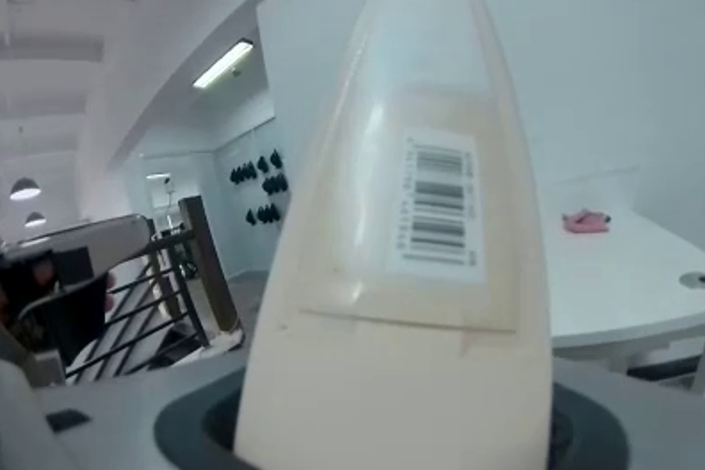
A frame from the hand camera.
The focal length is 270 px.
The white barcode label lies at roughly 77mm from the camera.
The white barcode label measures 26mm across.
